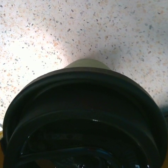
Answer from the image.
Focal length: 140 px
Quick one: in the hand's frame, is the black lid near (x=86, y=116) up or down from the tool line, and how far (cm)?
Answer:
Up: 3.7 centimetres.
Need depth of the black lid near (x=86, y=116) from the camera. Answer in cm.
Answer:
5.5 centimetres.
